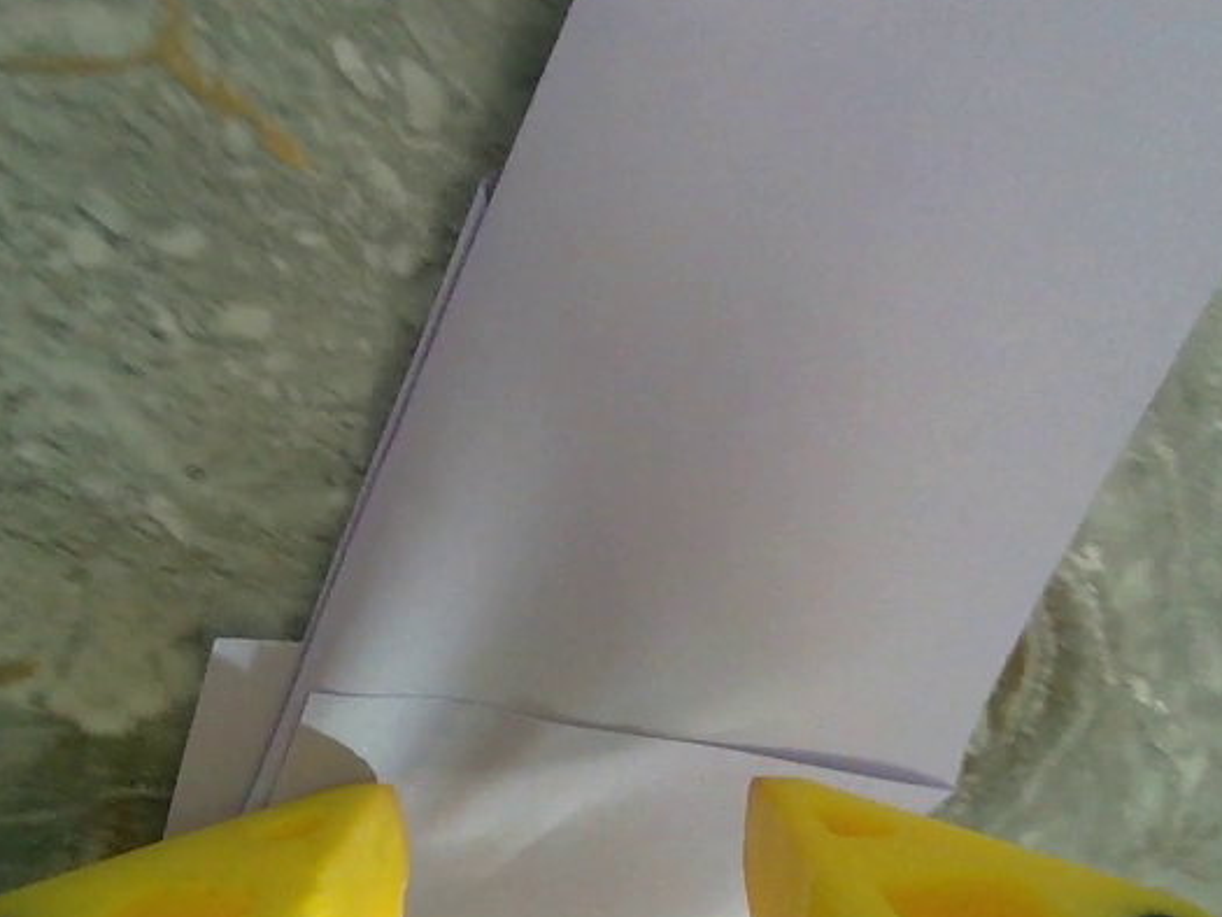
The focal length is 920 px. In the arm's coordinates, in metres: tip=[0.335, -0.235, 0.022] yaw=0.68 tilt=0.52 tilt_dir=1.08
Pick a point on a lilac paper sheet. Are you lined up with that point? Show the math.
Lilac paper sheet: at (799, 347)
Where the gripper would land: (535, 797)
Error right in the image ≈ 0.031 m
Error up in the image ≈ 0.047 m
Image right, in the arm's axes = (cos(yaw), sin(yaw)) = (cos(0.68), sin(0.68)) = (0.778, 0.629)
Image up, in the arm's axes = (-sin(yaw), cos(yaw)) = (-0.629, 0.778)
Move = error right · image right + error up · image up = 0.031 · (0.778, 0.629) + 0.047 · (-0.629, 0.778) = (-0.005, 0.056) m
New position = tip + move = (0.335, -0.235) + (-0.005, 0.056) = (0.330, -0.179) m
Distance to move = √((-0.005)² + 0.056²) = 0.056 m
Lined up (within 0.02 m)? 0.056 ≥ 0.02, so no
